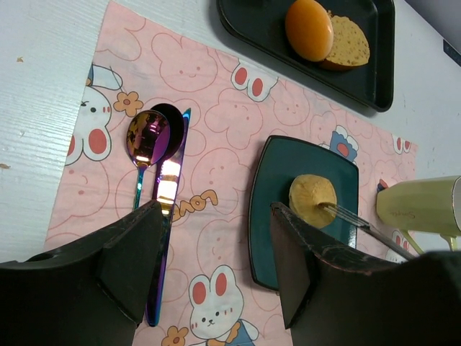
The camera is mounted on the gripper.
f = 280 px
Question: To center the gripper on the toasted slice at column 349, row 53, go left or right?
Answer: From the hand's current position, the toasted slice at column 349, row 53 is to the right.

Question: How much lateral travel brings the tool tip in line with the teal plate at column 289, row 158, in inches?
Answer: With respect to the gripper tips, the lateral displacement of the teal plate at column 289, row 158 is 3 in to the right.

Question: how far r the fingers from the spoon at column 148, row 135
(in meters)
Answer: The separation between the fingertips and the spoon at column 148, row 135 measures 0.13 m.

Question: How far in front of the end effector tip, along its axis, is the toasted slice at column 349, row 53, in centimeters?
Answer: Counting only the direction the gripper points, the toasted slice at column 349, row 53 is ahead of the jaw tips by 33 cm.

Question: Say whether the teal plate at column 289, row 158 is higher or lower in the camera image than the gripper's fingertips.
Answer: The teal plate at column 289, row 158 is higher in the camera image.

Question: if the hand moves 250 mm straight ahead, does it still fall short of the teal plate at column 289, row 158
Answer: no

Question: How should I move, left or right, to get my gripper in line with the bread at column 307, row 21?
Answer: The lateral correction needed for the bread at column 307, row 21 is to the right.

